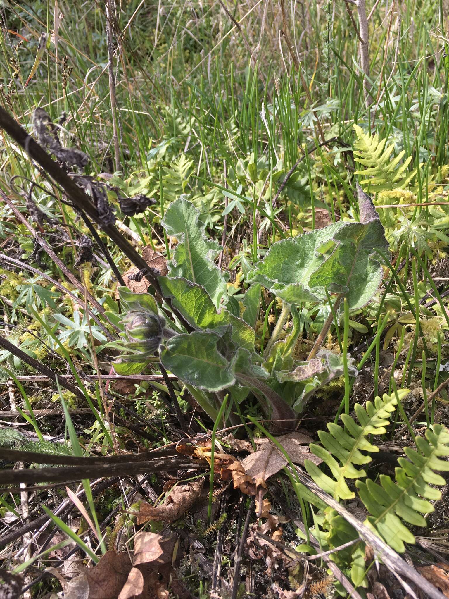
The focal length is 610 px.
(1) Find the distance between the spot at (381, 198) and the thin twig @ (173, 399). (in centimeters)
Solution: Looks like 28.3 cm.
(2) how far away is the spot at (100, 203) from the camera in this shot
(in centimeters)
Solution: The camera is 38.3 cm from the spot at (100, 203).
(3) Looking at this photo, what's the depth of the thin twig @ (173, 399)? (in centimeters)
Solution: 49.8 cm.
(4) If I'm looking through this camera, how far away is the curled dead leaf @ (275, 457)? (in centimeters)
Solution: I'd say 47.4 cm.
(5) From where this photo was taken, how far away is the deltoid balsamroot plant @ (236, 323)? (in centimeters)
Solution: The depth is 46.7 cm.
(6) Camera distance of the fern frond @ (350, 445)? (in centimeters)
Solution: It's about 43.0 cm away.
(7) Estimate, in the real 3D scene, the distance from the fern frond @ (350, 445) to the spot at (350, 245). (in centimeters)
Solution: Around 15.1 cm, point to point.
